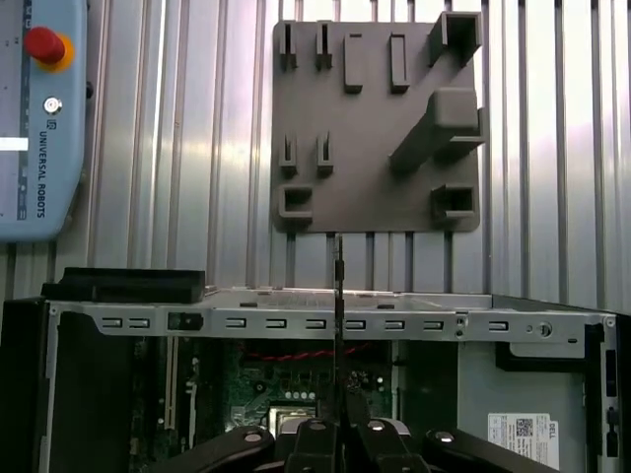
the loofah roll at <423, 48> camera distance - loofah roll not found
the spot at pixel <79, 274> camera distance - 24.8 centimetres
measured depth of the spot at pixel <157, 99> - 39.6 centimetres
the pendant at <39, 119> depth (from camera) - 35.0 centimetres
